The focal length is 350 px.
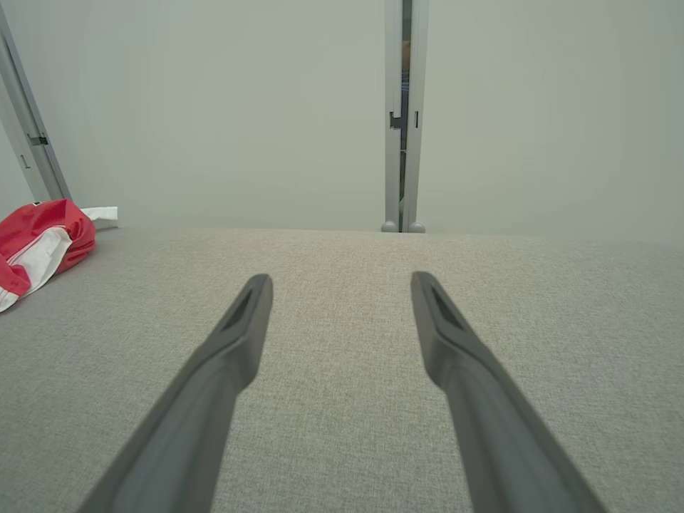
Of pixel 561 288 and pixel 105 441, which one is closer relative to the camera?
pixel 105 441

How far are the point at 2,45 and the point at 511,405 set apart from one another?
1.31 m

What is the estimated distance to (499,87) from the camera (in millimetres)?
726

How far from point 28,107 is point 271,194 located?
0.73 m

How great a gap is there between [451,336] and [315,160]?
0.83 m

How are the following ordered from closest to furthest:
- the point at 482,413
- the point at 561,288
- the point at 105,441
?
the point at 482,413
the point at 105,441
the point at 561,288

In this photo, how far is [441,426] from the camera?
237 millimetres

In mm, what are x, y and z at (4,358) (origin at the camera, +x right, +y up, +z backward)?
(-318, -97, -310)

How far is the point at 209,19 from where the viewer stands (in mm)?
761

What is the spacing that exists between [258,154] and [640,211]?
2.909 ft

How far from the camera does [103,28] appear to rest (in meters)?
0.80

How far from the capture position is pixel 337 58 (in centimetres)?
75.8

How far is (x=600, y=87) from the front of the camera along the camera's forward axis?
690 millimetres

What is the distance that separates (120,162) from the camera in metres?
0.96

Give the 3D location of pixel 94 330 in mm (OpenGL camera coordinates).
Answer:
(-245, -74, -336)

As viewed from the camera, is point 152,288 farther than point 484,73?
No

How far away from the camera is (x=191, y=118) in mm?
872

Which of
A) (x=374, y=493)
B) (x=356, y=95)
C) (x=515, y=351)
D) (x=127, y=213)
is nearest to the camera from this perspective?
(x=374, y=493)

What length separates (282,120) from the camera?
838 mm

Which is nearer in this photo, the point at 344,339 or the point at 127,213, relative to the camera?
the point at 344,339

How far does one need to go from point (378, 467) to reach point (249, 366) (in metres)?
0.17

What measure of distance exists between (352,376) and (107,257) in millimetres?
413

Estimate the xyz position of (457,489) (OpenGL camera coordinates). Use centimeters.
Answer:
(6.7, -13.5, -20.5)
